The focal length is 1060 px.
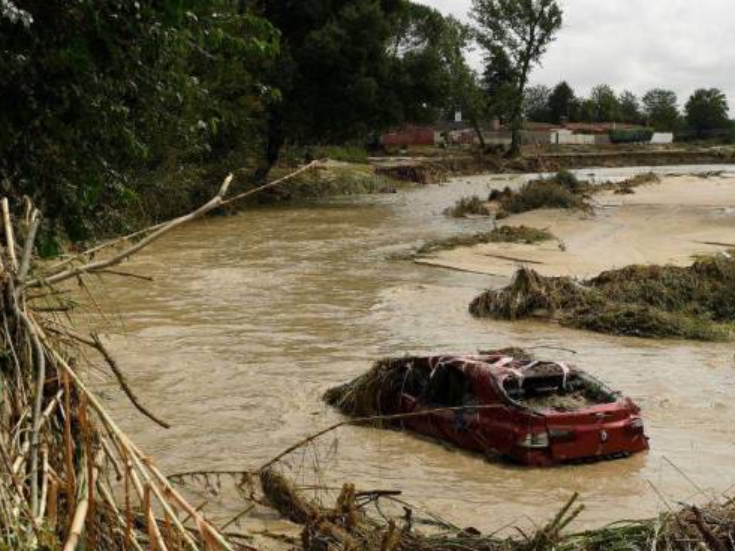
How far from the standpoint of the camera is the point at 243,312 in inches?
926

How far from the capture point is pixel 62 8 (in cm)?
1063

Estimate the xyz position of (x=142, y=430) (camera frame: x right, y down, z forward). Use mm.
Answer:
(-2909, 2014, 13841)

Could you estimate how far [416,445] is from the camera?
42.6 ft

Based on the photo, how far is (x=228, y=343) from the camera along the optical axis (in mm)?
20024

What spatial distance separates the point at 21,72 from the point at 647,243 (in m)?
26.4

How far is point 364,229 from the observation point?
40.2 metres

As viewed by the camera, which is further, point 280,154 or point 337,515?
point 280,154

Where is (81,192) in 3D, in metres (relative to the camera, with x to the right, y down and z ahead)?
(-3.05, -0.88, 11.45)

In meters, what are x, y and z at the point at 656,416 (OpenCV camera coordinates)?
(4.17, 2.04, 15.02)

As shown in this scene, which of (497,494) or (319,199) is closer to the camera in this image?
(497,494)

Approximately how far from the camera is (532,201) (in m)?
42.7

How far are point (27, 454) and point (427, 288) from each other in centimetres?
2184

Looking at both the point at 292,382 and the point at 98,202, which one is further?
the point at 292,382

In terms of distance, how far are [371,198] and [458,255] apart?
23081mm

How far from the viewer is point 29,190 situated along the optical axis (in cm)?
1103

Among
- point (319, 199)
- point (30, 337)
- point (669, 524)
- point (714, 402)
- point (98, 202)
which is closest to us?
point (30, 337)

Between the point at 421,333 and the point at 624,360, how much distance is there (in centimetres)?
421

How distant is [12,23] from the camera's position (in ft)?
34.3

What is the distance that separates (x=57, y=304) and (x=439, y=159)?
71.4 metres

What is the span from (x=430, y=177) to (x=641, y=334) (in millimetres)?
45435

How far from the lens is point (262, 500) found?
9.95m

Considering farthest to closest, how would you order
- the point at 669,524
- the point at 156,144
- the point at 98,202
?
the point at 156,144 → the point at 98,202 → the point at 669,524
